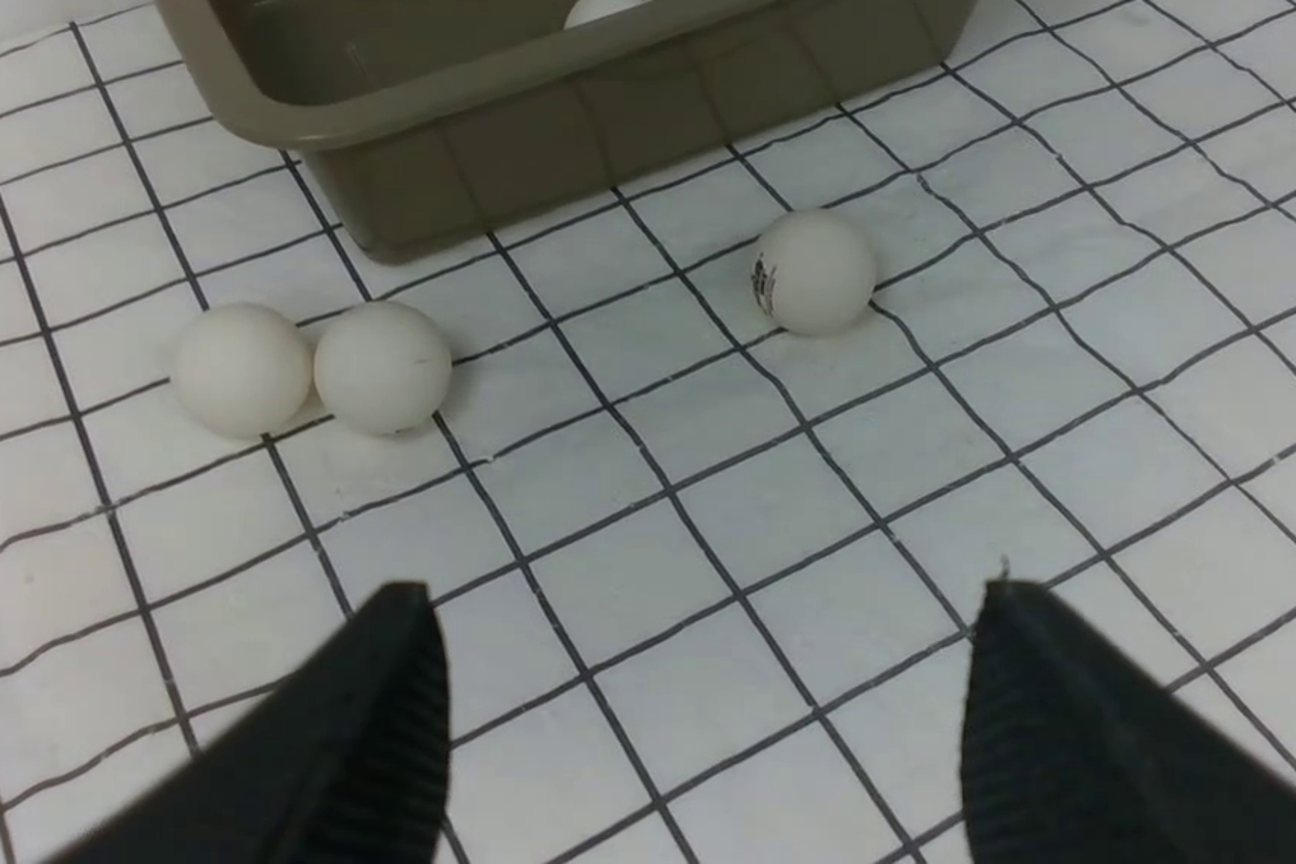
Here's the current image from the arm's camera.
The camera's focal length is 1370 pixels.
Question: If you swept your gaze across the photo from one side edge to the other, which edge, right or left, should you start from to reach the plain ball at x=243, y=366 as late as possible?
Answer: right

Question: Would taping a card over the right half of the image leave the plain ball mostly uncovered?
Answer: yes

